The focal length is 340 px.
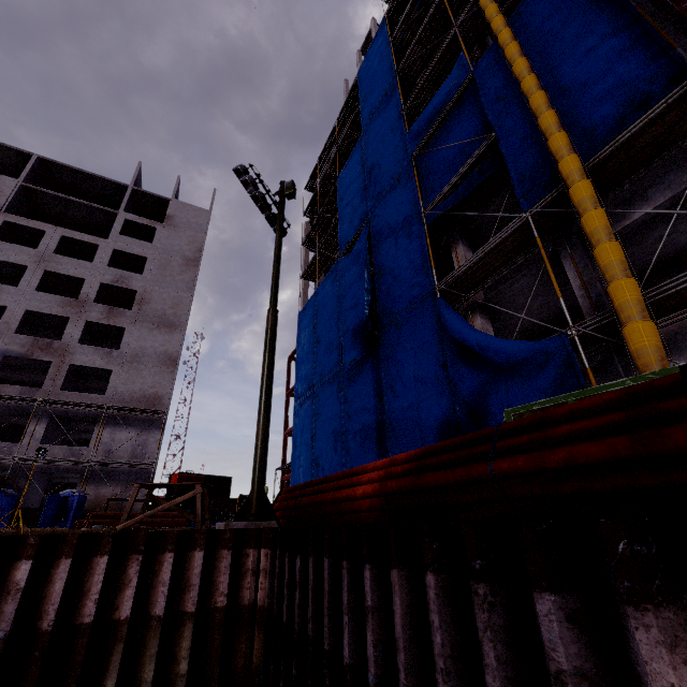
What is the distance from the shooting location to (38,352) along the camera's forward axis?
26.4 m

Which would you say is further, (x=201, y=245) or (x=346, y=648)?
(x=201, y=245)

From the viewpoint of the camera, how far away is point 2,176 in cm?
3078

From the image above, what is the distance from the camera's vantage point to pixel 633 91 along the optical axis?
26.2ft

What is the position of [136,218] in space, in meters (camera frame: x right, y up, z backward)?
(-21.09, 12.76, -35.06)

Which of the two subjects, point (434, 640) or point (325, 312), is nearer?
point (434, 640)

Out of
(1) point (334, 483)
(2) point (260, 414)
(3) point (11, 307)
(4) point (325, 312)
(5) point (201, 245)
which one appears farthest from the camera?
(5) point (201, 245)

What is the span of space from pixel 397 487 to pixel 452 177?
47.4 ft

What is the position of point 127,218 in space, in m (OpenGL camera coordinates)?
(-21.76, 12.58, -34.56)

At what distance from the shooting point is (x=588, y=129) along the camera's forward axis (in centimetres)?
883

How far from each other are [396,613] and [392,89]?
2499 cm

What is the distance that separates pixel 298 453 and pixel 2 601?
60.0ft

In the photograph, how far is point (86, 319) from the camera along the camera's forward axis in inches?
1139

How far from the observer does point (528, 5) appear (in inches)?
459

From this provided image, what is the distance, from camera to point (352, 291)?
63.7ft

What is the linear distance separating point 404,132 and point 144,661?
70.5ft

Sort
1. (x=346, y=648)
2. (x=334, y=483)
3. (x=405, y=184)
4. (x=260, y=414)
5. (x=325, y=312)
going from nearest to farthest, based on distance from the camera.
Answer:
(x=346, y=648) → (x=334, y=483) → (x=260, y=414) → (x=405, y=184) → (x=325, y=312)

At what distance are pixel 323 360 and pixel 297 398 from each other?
4.80m

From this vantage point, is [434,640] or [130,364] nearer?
[434,640]

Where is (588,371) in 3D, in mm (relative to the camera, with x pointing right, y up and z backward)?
(5540, -642, -7758)

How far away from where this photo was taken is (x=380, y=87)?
2241cm

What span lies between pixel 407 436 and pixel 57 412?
26.6 m

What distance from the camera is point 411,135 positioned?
17.3 m
